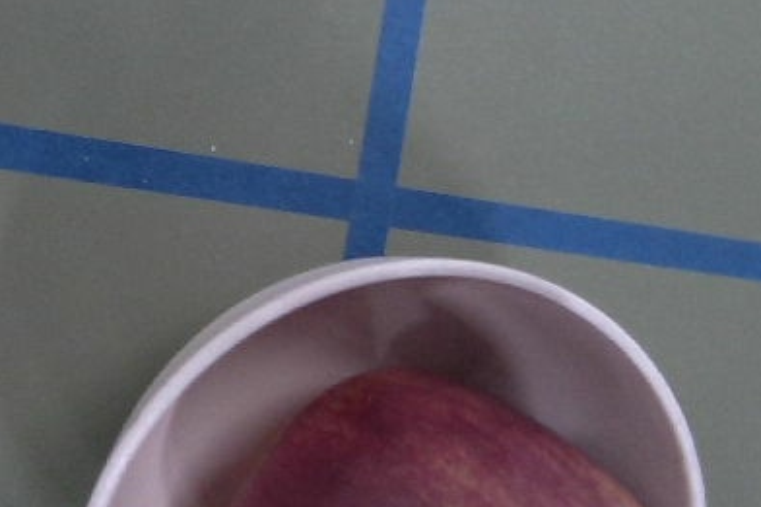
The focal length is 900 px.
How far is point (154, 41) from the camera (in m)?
0.204
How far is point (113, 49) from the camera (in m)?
0.202
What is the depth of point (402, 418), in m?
0.177
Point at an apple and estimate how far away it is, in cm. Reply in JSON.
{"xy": [406, 490], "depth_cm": 16.8}
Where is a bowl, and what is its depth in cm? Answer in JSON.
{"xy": [484, 325], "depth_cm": 20.9}
